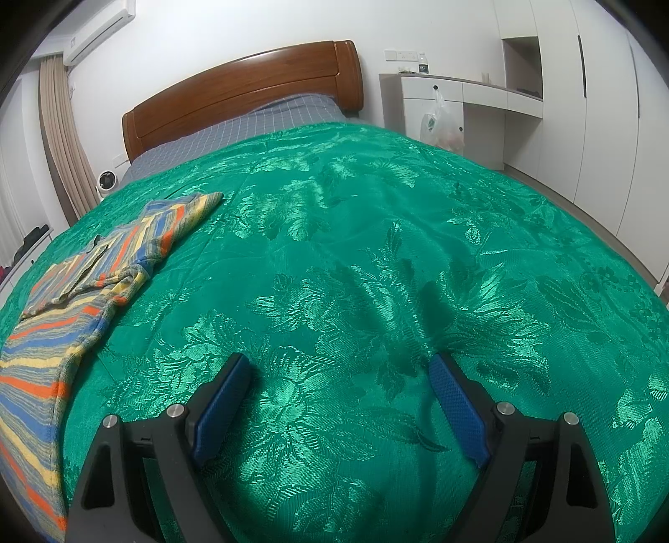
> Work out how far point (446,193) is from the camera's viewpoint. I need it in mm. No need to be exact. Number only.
187
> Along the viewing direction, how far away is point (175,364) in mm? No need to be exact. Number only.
108
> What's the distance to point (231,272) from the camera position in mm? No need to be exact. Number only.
156
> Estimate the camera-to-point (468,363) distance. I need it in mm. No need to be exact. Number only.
91
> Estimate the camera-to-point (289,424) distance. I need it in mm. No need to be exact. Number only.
84
